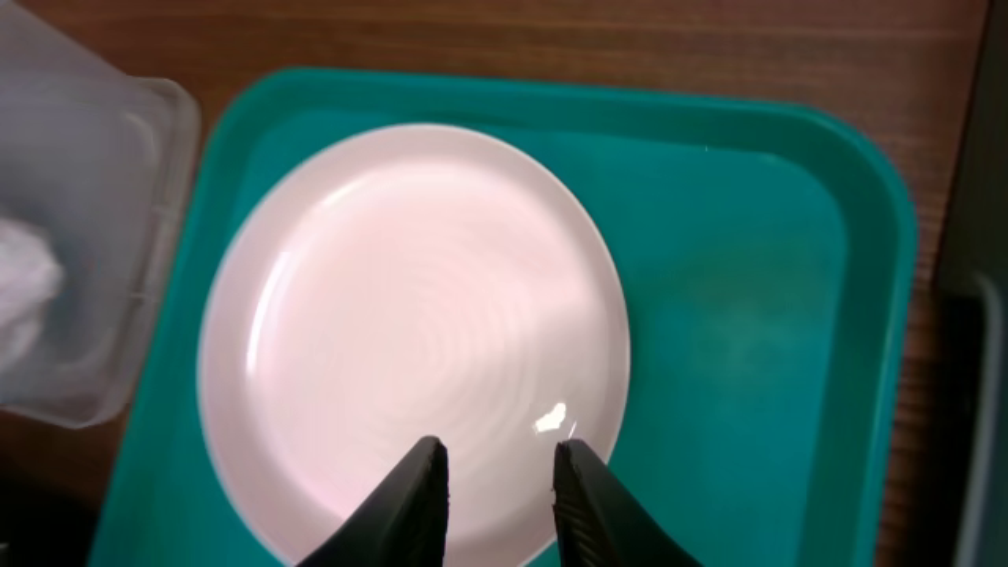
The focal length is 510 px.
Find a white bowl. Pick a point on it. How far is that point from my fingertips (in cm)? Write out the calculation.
Where the fingertips would meet: at (498, 469), depth ≈ 9.5 cm
White bowl: at (415, 317), depth ≈ 22.1 cm
Forward = object depth − fingertip depth = 22.1 − 9.5 = 12.6 cm
Right of the fingertips ≈ -3.6 cm
Down from the fingertips ≈ -1.9 cm
Distance = √(forward² + right² + down²) = √(12.6² + (-3.6)² + (-1.9)²) = 13.2 cm
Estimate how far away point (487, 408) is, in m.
0.206
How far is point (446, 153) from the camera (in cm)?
21.8
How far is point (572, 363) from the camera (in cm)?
20.0
